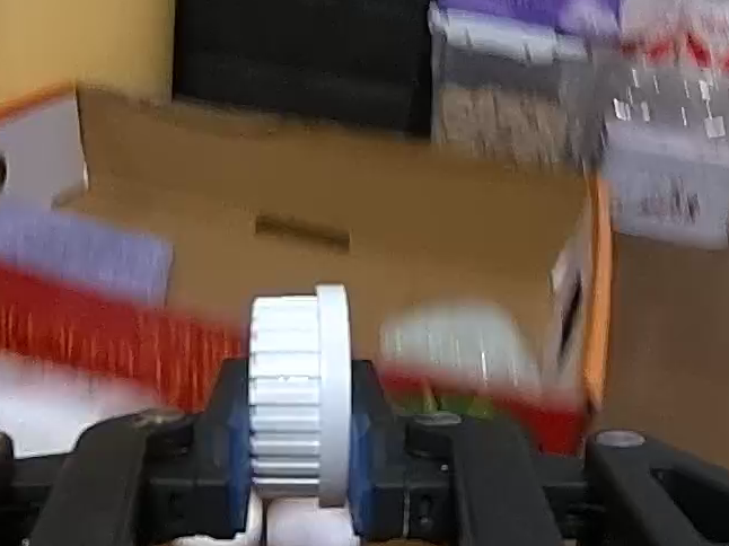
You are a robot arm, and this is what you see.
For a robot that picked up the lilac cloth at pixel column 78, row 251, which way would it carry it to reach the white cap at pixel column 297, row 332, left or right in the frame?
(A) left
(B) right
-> B
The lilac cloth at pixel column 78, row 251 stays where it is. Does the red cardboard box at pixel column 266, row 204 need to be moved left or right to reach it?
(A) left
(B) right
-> A
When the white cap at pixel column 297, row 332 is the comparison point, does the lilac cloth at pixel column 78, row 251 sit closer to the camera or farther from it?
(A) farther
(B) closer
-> A
